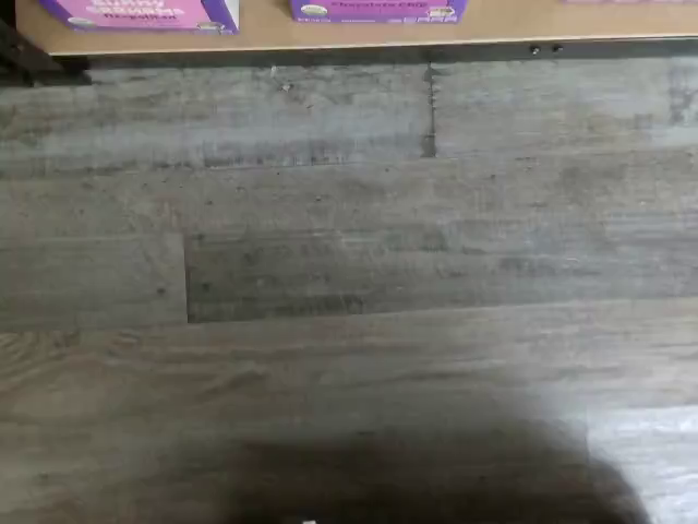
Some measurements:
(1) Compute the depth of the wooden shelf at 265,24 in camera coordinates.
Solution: ~55 centimetres
